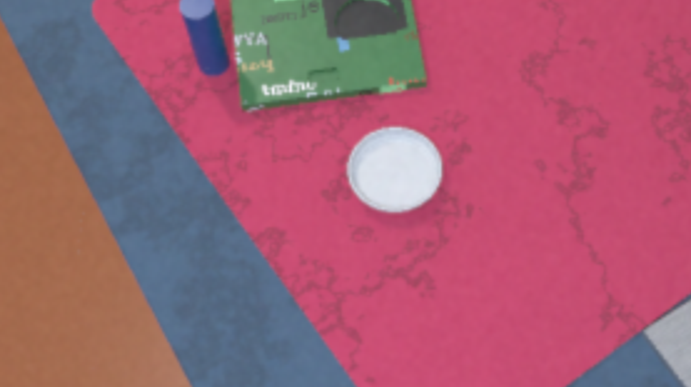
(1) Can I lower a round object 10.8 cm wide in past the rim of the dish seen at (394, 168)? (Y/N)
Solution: N
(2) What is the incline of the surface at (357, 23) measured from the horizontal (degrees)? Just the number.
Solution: 0
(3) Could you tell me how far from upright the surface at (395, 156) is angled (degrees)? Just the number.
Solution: 89
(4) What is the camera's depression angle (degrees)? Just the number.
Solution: 64
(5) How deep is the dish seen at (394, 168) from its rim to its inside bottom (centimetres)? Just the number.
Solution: 0.9
